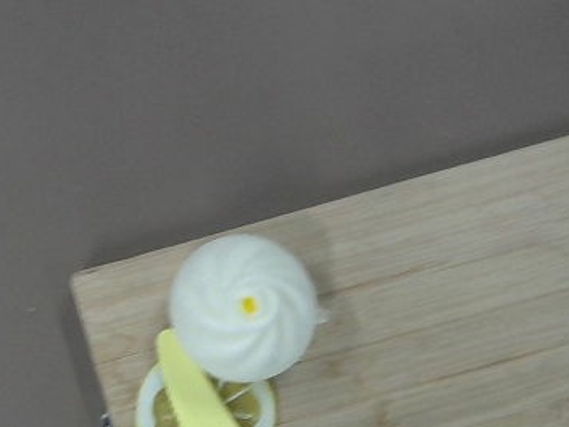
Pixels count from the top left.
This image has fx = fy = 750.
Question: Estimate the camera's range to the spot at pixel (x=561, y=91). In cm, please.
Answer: ~35.9 cm.

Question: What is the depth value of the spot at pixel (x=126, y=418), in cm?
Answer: ~31.0 cm.

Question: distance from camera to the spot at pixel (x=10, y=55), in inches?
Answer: ~13.4 in.

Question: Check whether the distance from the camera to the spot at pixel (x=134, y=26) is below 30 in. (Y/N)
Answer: Y.

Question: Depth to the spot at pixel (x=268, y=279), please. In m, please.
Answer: ~0.287 m.

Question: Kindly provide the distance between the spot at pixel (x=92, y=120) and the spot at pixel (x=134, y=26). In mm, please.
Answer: ~48 mm.

